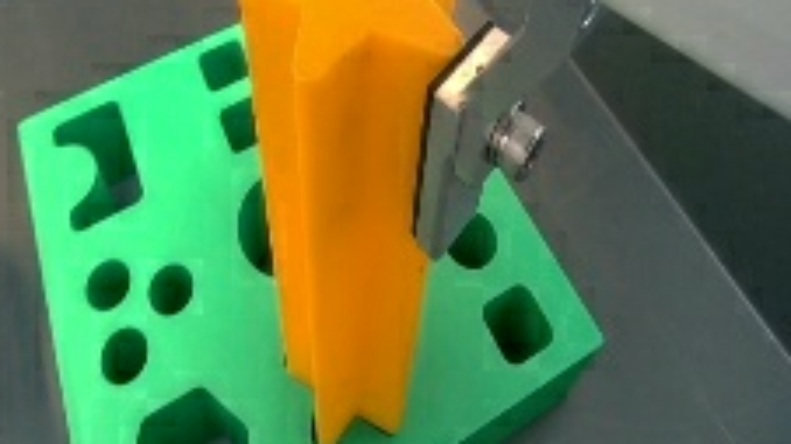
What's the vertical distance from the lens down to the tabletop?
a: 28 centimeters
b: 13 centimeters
a
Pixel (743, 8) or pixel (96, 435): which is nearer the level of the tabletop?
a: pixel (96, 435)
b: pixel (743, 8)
a
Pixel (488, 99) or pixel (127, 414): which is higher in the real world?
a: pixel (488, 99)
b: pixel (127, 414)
a
